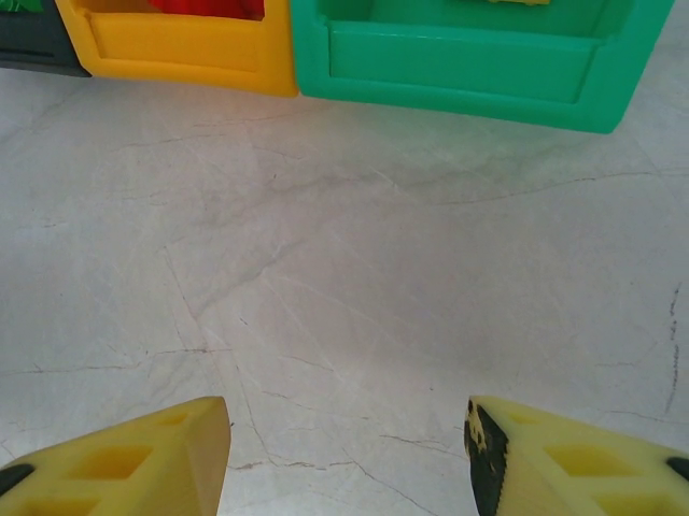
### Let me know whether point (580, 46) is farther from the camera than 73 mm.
Yep

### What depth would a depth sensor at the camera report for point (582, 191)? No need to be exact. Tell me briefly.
167 mm.

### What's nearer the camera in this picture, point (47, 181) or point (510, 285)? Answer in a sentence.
Point (510, 285) is nearer.

